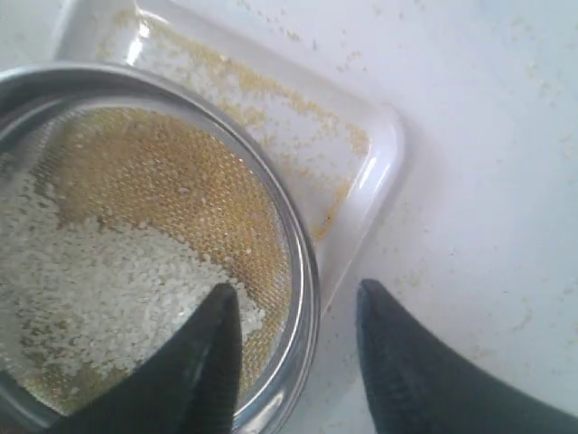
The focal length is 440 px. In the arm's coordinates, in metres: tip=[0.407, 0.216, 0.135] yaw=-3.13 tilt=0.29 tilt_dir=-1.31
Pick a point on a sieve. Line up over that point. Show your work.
Sieve: pixel (77, 119)
Going straight down, the gripper lands at: (302, 252)
Offset right in the picture ≈ -0.115 m
Offset up in the picture ≈ 0.063 m
Picture right, in the arm's axes = (cos(yaw), sin(yaw)) = (cos(-3.13), sin(-3.13)) = (-1.000, -0.012)
Picture up, in the arm's axes = (-sin(yaw), cos(yaw)) = (0.012, -1.000)
Move = offset right · picture right + offset up · picture up = -0.115 · (-1.000, -0.012) + 0.063 · (0.012, -1.000) = (0.116, -0.062) m
Target = tip + move = (0.407, 0.216) + (0.116, -0.062) = (0.523, 0.154) m
Distance to move = √(0.116² + (-0.062)²) = 0.132 m
Lined up to begin with (within 0.02 m)? 0.132 ≥ 0.02, so no
